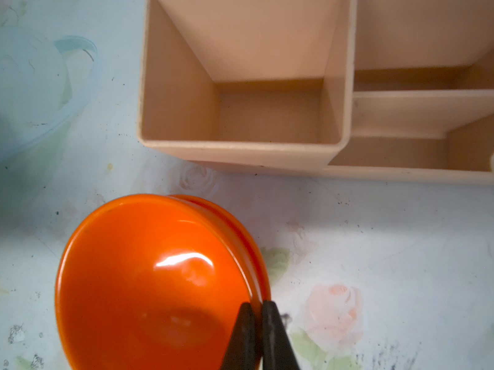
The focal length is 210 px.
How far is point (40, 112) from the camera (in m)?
0.222
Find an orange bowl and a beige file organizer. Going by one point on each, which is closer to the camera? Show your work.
Orange bowl: pixel (162, 269), depth ~ 12.9 cm
Beige file organizer: pixel (253, 102), depth ~ 17.4 cm
Compare the depths: 12.9 < 17.4
Closer to the camera: orange bowl
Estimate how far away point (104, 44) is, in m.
0.213
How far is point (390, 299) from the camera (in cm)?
15.6
